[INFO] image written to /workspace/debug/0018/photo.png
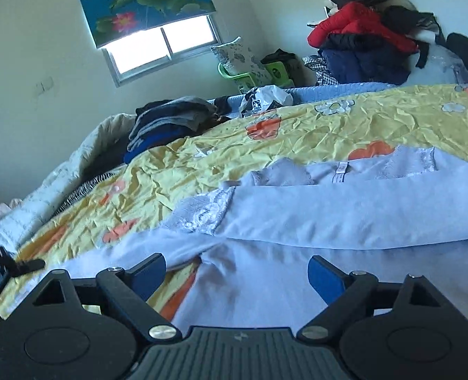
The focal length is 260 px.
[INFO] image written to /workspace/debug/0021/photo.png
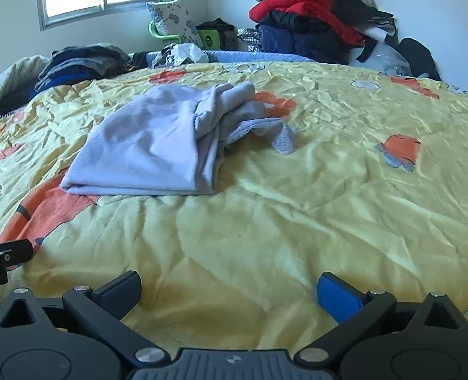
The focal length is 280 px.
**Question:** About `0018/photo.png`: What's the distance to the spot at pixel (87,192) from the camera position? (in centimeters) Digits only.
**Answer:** 81.9

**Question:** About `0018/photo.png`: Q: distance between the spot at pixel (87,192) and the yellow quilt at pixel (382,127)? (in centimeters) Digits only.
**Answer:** 90.2

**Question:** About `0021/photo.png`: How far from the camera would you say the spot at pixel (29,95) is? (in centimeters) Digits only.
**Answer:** 72.7

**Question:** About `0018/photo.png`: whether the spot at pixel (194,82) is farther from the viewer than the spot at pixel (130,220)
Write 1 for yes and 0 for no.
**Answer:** 1

